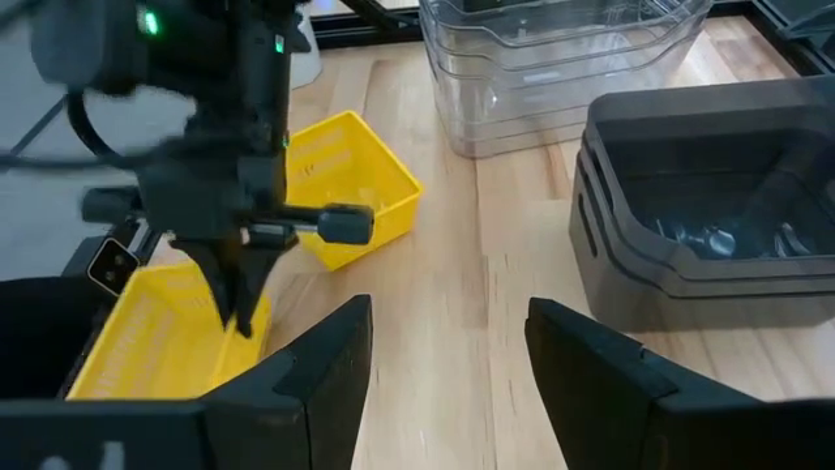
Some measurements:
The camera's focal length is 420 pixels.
[INFO] measured fingertip distance to the yellow basket at (346, 170): 371 millimetres
